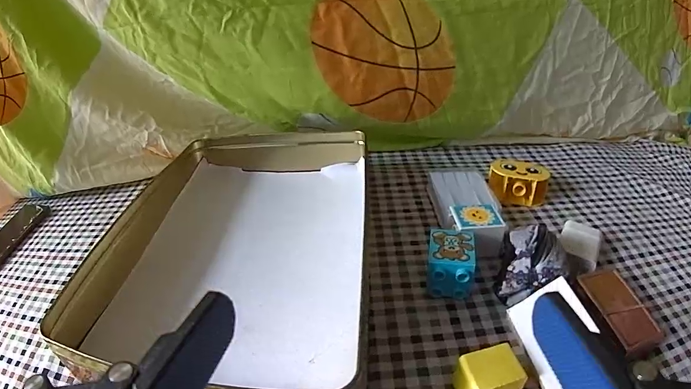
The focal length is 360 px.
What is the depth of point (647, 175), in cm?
38.5
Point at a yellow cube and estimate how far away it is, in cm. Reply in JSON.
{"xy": [488, 378], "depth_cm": 15.2}
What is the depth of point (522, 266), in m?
0.216
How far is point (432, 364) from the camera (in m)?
0.189
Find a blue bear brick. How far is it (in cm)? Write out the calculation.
Pixel: (452, 261)
Edges: (449, 297), (453, 230)
Span in pixels = √((453 - 449)² + (297 - 230)²) = 67 px
Actual span ≈ 4.6 cm
Depth = focal length · actual span / span in pixels = 360 · 4.6 / 67 = 24.7 cm
